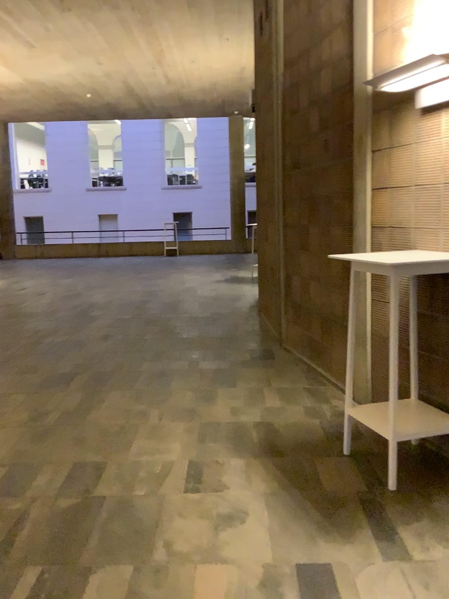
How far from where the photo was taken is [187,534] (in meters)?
2.64

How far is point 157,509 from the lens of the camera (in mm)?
2849

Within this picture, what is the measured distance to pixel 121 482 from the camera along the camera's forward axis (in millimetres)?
3124

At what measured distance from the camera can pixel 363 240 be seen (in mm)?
4053

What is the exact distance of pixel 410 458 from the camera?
3.38 meters

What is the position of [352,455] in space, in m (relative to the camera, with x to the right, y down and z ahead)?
(0.74, 0.90, 3.40)

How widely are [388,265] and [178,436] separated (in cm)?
173

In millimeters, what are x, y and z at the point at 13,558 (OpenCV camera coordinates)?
(-892, 1093, 2475)

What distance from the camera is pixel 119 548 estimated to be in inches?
100

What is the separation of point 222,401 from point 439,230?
80.5 inches

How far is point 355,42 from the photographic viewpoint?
3.93 m

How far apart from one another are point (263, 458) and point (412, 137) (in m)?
2.10

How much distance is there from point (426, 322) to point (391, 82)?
1391 millimetres

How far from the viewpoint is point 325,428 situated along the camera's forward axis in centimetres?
385

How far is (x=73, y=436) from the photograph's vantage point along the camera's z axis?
3.76 m

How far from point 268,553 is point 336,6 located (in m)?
3.80

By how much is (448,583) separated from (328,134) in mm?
3339

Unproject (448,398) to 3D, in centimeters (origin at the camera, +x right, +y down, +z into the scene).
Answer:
(128, 56, 337)
